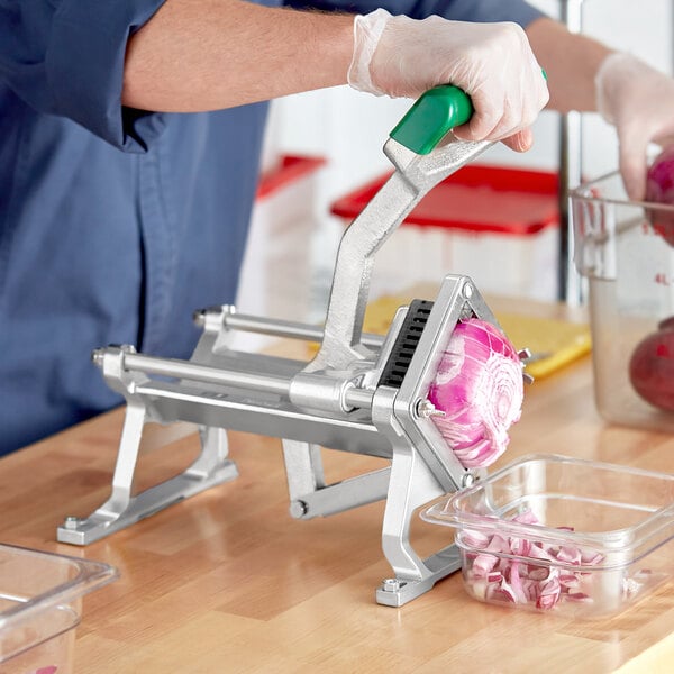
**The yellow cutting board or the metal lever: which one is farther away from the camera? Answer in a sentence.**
I'd go with the yellow cutting board.

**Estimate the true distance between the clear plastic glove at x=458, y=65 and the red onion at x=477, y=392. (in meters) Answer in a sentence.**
I'd say 0.21 metres.

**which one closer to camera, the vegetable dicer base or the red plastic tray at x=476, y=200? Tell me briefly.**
Looks like the vegetable dicer base.

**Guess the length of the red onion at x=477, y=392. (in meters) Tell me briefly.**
Around 0.09 metres, longest side.

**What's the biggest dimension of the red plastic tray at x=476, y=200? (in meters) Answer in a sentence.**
It comes to about 0.27 metres.

